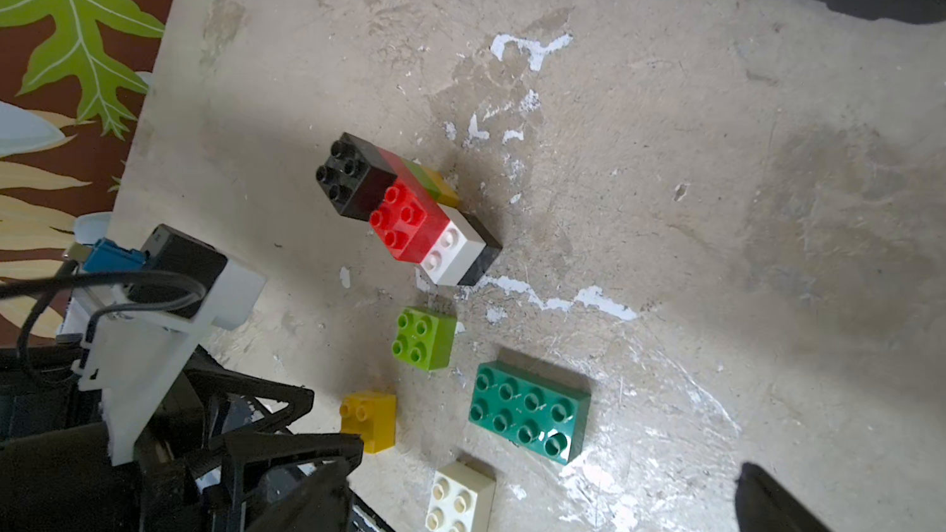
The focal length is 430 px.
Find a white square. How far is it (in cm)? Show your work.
Location: (462, 489)
Opposite edges: (430, 501), (490, 512)
Size in the image = √((490 − 430)² + (512 − 501)²) = 61 px
Actual size ≈ 3.6 cm
Distance from the camera = focal length × actual size / size in the image = 430 × 3.6 / 61 = 25.4 cm
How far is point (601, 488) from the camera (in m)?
0.226
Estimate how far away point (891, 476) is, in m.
0.173
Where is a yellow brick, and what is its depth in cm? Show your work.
Location: (369, 408)
Opposite edges: (341, 422), (395, 422)
Size in the image = 395 − 341 = 54 px
Actual size ≈ 3.6 cm
Distance from the camera = focal length × actual size / size in the image = 430 × 3.6 / 54 = 28.7 cm
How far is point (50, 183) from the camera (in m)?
0.528
